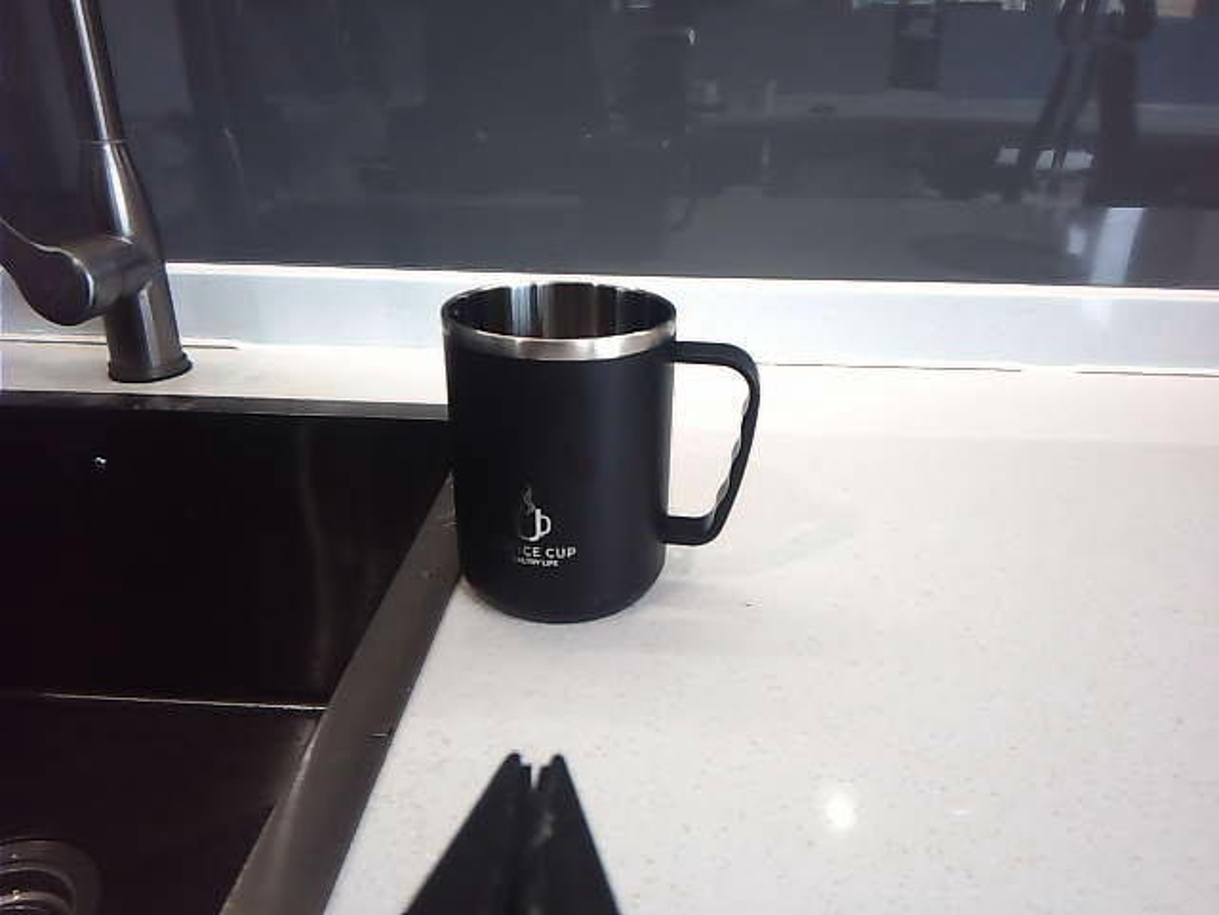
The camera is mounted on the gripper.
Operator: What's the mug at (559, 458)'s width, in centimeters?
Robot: approximately 11.1 cm
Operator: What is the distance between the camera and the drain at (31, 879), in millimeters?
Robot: approximately 227 mm
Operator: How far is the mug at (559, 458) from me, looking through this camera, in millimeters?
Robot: approximately 289 mm
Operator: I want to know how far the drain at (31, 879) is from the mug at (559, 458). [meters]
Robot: approximately 0.186 m
